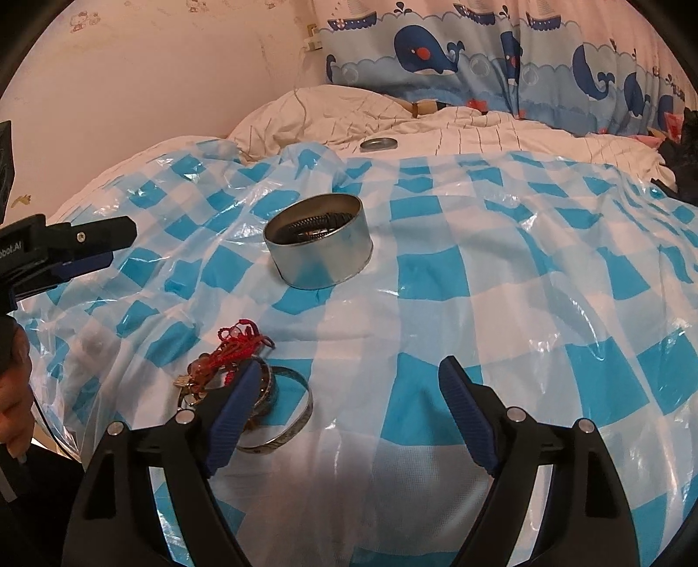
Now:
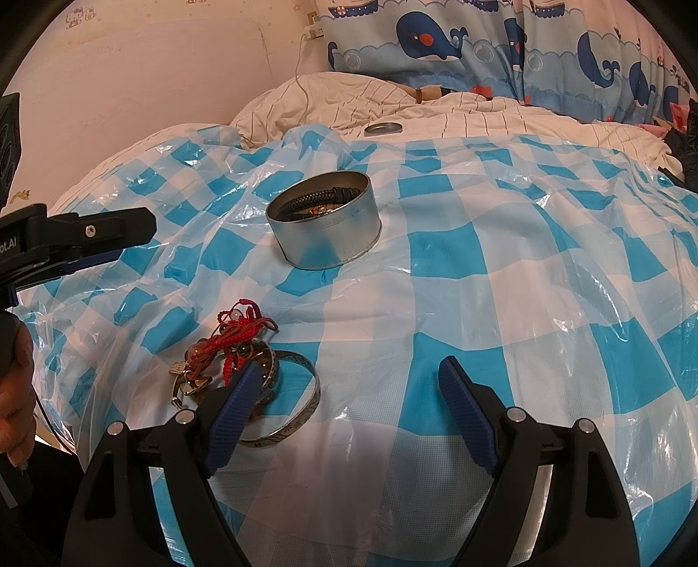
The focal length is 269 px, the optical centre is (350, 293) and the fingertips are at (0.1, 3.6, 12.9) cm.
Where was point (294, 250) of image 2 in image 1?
[289, 270]
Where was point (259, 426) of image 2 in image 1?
[257, 435]
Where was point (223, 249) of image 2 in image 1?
[222, 267]
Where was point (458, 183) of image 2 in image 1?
[447, 206]
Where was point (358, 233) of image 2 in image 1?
[350, 255]
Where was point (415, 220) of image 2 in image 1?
[404, 242]
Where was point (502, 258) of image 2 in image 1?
[484, 281]
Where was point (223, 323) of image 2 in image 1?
[224, 340]
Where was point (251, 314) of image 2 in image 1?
[249, 332]
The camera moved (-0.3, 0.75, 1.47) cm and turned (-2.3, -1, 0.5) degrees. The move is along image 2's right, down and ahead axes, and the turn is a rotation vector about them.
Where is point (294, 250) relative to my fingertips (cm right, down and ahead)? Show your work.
Match in image 1: (289, 270)
Lens distortion: too large to triangulate
Depth ≈ 22.0 cm
Right of the camera = (x − centre x) × depth / focal length = (294 − 350) × 22.0 / 269 = -4.6 cm
Down from the camera = (y − centre y) × depth / focal length = (250 − 293) × 22.0 / 269 = -3.5 cm
Offset = (right, down, depth) − fingertips = (-4.6, -3.5, 22.0) − (0.1, 3.6, 12.9) = (-4.7, -7.1, 9.1) cm
Is that point where the fingertips would close? no
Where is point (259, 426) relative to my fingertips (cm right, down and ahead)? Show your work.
Match in image 1: (257, 435)
Lens distortion: too large to triangulate
Depth ≈ 11.6 cm
Right of the camera ≈ -4.5 cm
Down from the camera ≈ 6.6 cm
Offset = (right, down, depth) − fingertips = (-4.5, 6.6, 11.6) − (0.1, 3.6, 12.9) = (-4.6, 3.0, -1.3) cm
Is that point where the fingertips would close? no
